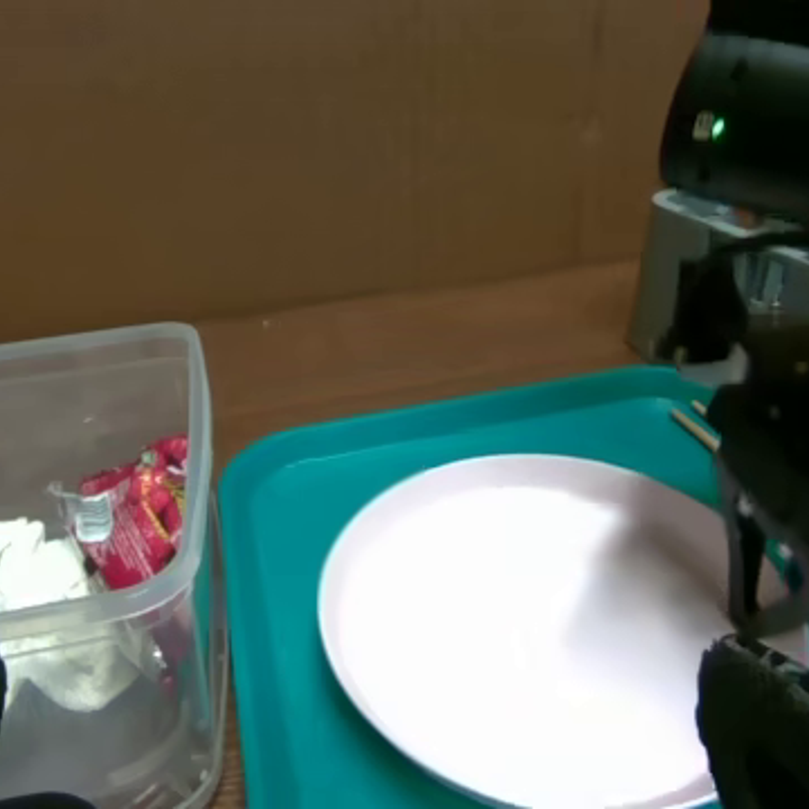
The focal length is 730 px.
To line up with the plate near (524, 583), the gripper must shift right.
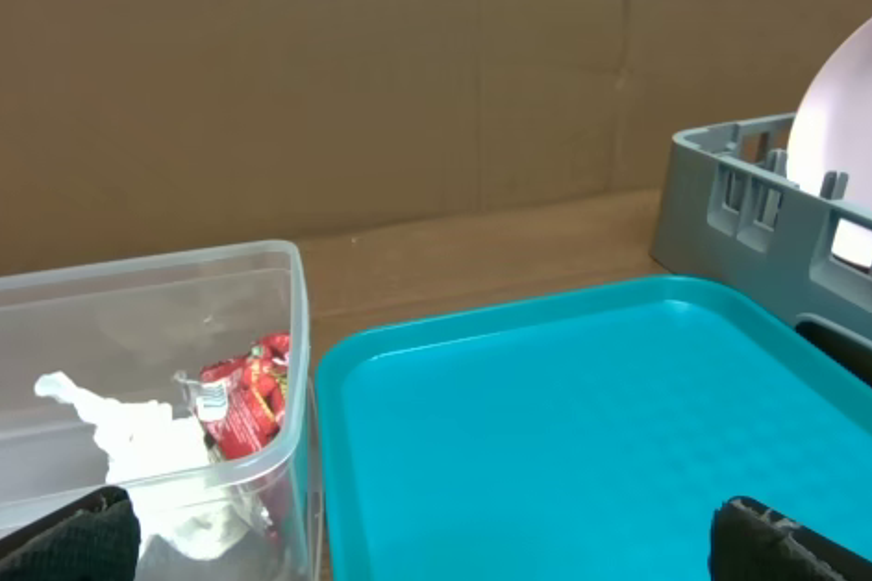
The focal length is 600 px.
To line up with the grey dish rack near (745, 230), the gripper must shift right.
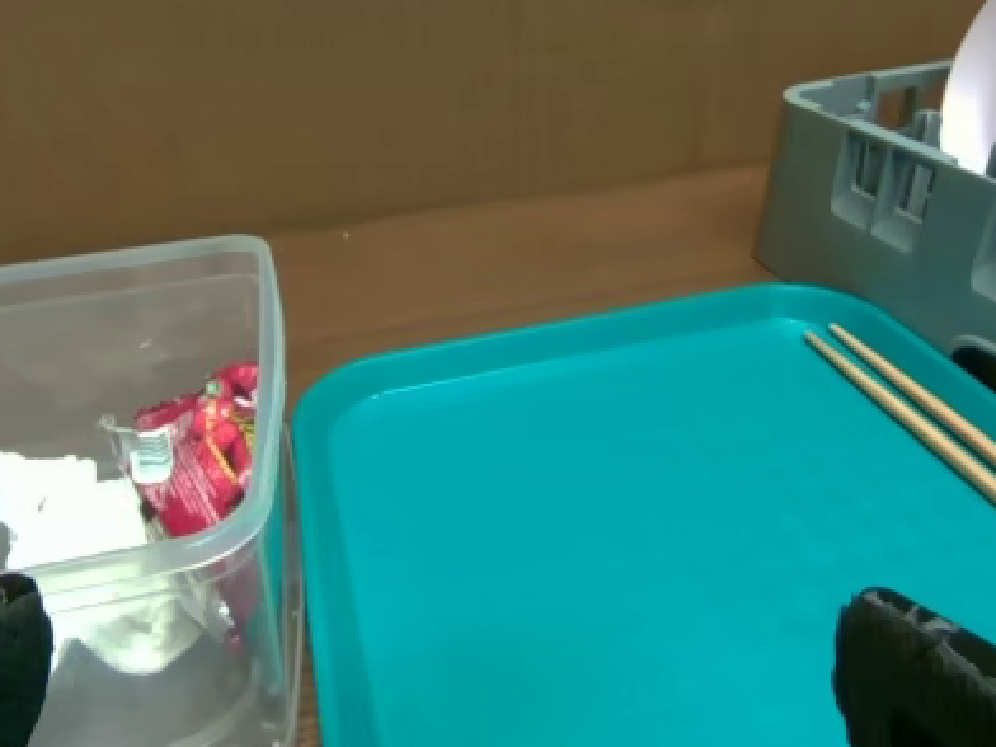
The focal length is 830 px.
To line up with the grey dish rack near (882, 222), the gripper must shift right.
